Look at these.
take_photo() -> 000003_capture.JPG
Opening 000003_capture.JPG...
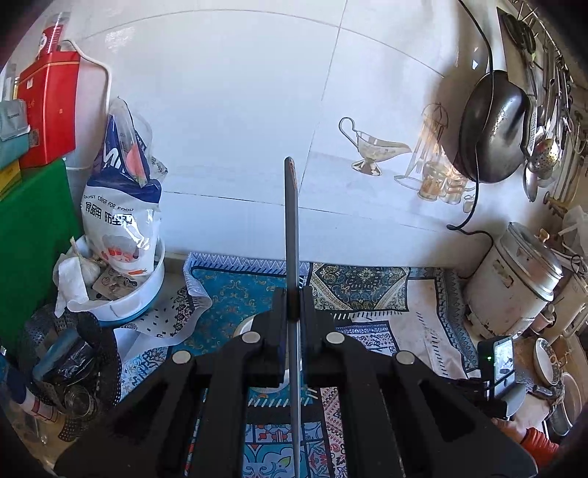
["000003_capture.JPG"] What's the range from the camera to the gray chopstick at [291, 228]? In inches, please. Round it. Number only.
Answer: 5
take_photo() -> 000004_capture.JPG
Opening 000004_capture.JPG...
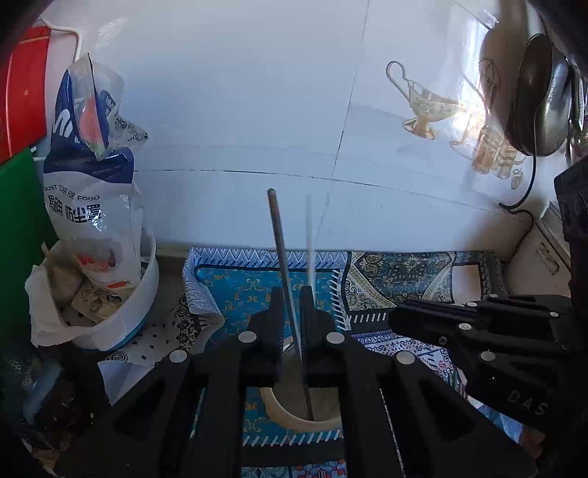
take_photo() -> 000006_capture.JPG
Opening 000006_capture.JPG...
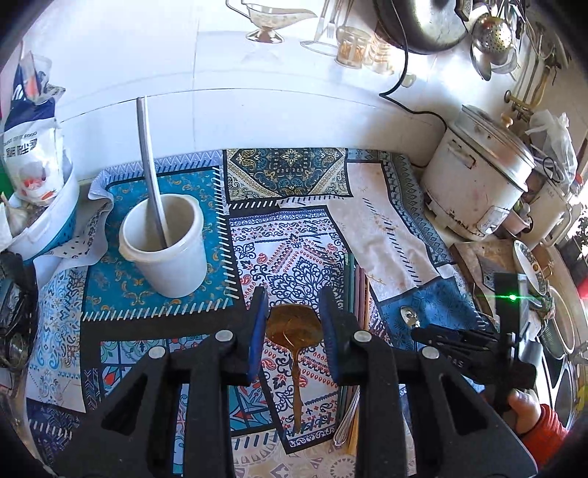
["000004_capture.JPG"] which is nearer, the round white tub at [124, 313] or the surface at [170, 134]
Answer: round white tub at [124, 313]
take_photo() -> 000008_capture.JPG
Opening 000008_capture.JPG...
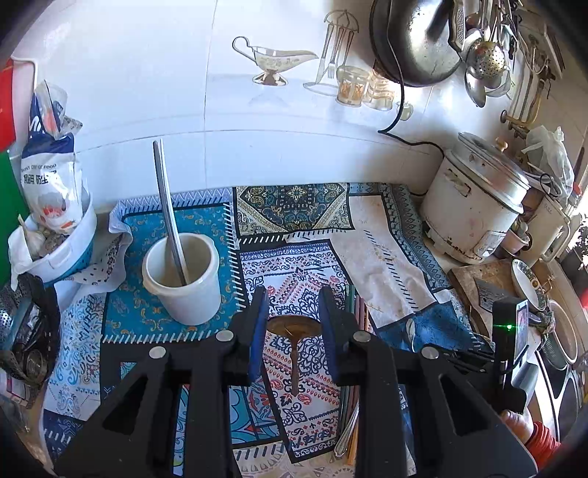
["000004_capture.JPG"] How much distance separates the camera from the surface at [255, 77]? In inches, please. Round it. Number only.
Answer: 7
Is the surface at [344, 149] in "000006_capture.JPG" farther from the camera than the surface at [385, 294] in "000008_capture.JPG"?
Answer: Yep
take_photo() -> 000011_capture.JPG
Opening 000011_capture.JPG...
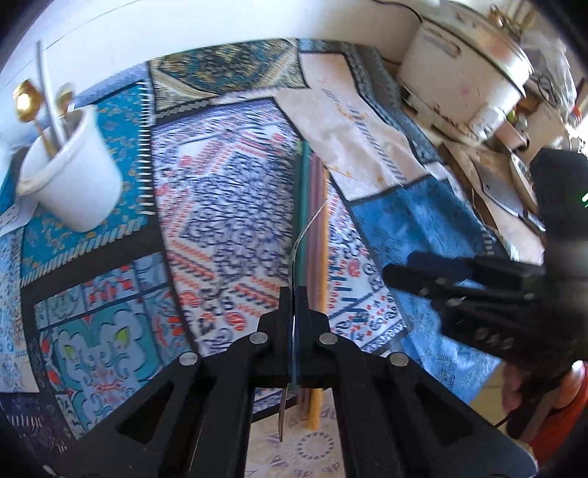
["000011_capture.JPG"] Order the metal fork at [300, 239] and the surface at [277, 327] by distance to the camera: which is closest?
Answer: surface at [277, 327]
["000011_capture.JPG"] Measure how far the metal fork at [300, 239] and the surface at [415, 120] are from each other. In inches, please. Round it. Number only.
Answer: 14
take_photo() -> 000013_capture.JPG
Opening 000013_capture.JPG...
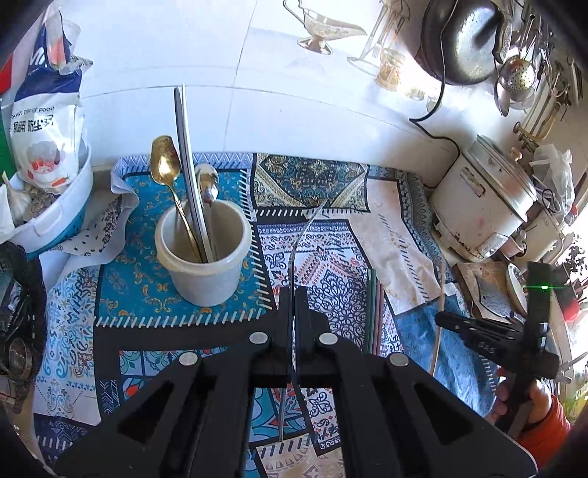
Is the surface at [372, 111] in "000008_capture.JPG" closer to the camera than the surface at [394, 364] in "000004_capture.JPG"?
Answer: Nope
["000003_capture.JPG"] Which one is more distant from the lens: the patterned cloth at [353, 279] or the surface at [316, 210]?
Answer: patterned cloth at [353, 279]
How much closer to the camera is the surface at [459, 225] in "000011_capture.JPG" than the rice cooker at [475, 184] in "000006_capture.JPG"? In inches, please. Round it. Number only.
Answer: 4
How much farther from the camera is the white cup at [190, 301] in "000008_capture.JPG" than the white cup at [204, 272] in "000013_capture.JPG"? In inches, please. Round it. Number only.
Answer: 2
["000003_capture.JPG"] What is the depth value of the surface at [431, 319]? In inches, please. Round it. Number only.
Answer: 18
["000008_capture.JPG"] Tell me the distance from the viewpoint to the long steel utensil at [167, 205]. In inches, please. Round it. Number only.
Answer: 9
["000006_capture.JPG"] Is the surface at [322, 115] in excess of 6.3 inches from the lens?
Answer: Yep
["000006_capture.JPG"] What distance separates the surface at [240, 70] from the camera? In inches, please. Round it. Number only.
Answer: 10
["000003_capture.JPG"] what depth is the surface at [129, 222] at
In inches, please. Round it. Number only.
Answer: 9
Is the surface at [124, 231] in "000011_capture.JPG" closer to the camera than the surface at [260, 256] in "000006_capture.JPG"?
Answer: Yep
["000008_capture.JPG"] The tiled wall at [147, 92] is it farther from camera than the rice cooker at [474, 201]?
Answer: Nope
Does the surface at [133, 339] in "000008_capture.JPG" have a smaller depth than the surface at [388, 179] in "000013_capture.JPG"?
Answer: Yep
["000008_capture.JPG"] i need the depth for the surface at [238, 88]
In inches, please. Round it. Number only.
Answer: 11
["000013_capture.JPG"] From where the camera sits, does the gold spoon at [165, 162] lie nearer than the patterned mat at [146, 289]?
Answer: Yep
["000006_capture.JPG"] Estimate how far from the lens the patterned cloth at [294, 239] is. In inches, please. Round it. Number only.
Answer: 13
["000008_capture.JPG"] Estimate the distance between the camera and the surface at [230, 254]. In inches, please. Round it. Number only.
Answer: 15
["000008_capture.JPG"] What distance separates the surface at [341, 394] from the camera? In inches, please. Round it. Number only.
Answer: 9
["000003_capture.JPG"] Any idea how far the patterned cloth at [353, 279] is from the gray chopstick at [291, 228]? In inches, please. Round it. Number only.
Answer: 14
